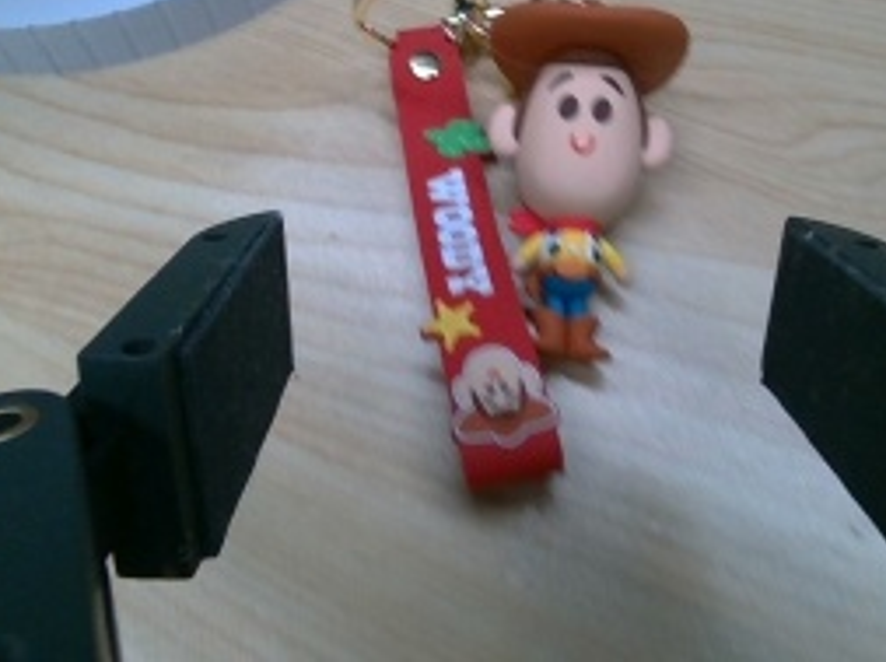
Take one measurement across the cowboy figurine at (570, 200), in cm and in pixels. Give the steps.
Actual size ≈ 6.8 cm
Edges: (552, 356), (593, 5)
Size in the image = √((593 - 552)² + (356 - 5)²) = 353 px
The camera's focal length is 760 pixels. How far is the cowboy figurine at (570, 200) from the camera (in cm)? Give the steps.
Distance from the camera = focal length × actual size / size in the image = 760 × 6.8 / 353 = 14.6 cm
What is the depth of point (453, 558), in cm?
12.7
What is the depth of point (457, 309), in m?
0.138
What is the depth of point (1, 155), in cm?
17.6
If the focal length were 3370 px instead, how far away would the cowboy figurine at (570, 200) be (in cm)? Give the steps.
Distance from the camera = focal length × actual size / size in the image = 3370 × 6.8 / 353 = 64.9 cm
